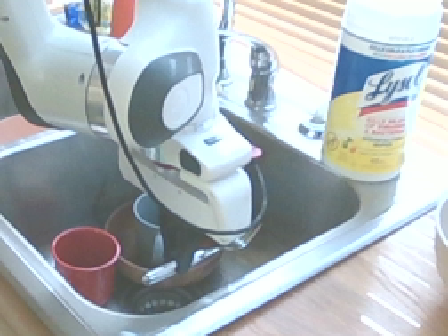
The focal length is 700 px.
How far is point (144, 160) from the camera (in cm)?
81.7
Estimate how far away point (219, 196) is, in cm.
70.8
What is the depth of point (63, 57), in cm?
64.2
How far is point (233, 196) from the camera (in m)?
0.717
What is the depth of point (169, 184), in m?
0.785
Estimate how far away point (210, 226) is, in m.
0.748
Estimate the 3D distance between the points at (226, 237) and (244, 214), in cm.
3.1
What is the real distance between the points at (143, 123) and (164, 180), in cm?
18.2
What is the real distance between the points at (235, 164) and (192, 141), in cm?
4.9
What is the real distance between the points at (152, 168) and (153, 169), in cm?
0.5
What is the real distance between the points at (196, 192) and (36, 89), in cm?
20.7
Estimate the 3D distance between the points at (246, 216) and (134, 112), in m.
0.195
